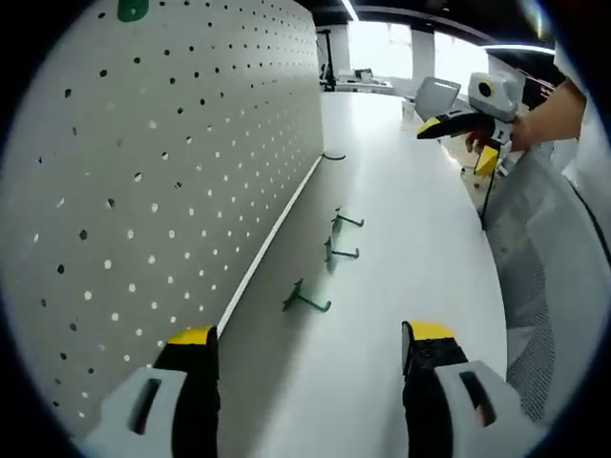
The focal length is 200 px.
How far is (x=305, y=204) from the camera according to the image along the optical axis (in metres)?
0.34

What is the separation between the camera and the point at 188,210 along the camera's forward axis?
141 mm

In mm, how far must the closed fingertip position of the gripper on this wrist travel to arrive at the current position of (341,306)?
99

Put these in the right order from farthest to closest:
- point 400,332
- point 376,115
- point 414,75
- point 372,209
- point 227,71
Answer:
1. point 414,75
2. point 376,115
3. point 372,209
4. point 400,332
5. point 227,71

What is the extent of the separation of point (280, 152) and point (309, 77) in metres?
0.20

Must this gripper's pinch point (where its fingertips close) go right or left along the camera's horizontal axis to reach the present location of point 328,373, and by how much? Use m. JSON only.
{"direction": "right", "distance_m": 0.022}

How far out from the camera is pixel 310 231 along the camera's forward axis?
0.30 m

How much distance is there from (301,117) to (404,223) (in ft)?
0.82

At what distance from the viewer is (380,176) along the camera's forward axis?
0.39 meters

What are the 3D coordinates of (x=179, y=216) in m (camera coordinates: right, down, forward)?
(-0.099, -0.013, 0.133)

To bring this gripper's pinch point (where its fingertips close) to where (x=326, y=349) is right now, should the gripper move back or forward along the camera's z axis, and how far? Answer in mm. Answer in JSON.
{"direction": "forward", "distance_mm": 54}

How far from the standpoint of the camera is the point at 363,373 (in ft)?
0.51

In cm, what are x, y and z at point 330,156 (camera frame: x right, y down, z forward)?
(5.6, -19.2, 47.4)

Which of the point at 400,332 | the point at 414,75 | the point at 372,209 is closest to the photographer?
the point at 400,332

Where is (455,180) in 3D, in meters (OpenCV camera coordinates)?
(0.345, -0.123, 0.368)

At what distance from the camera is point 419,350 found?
6.7 cm

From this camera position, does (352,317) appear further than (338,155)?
No

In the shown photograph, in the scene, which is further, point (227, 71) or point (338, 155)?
point (338, 155)

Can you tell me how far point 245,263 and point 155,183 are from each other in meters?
0.15

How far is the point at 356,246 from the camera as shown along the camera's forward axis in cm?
26.8

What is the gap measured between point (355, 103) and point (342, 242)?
1.12m

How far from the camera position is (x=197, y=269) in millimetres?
159

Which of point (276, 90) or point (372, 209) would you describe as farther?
point (372, 209)

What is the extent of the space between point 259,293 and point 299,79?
33.8 centimetres

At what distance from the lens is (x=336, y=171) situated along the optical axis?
416mm

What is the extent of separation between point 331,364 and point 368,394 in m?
0.05

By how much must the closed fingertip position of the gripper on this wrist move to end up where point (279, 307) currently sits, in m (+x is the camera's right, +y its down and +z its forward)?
(-0.030, 0.034, 0.092)
